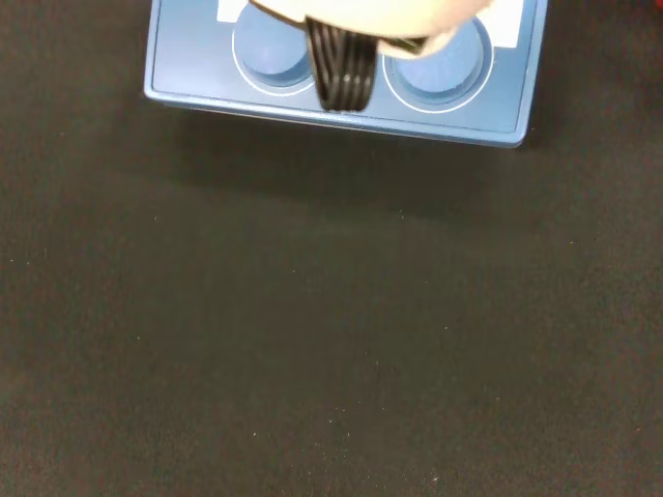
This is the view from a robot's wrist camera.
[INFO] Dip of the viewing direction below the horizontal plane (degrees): 71
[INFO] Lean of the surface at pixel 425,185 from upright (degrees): 90
